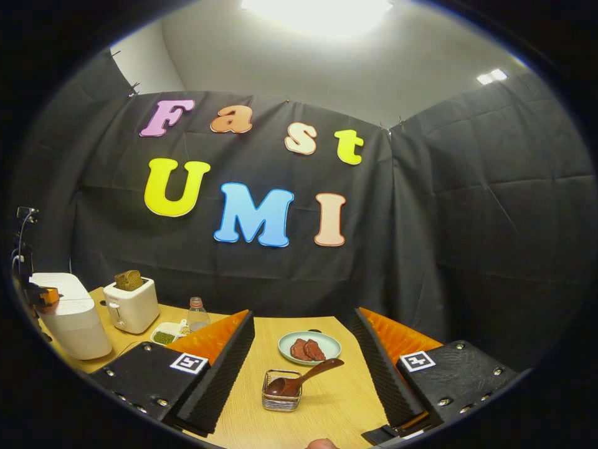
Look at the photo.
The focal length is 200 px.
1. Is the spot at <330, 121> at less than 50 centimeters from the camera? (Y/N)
N
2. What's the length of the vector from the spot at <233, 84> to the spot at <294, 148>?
134.4 centimeters
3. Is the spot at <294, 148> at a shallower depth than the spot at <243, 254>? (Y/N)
N
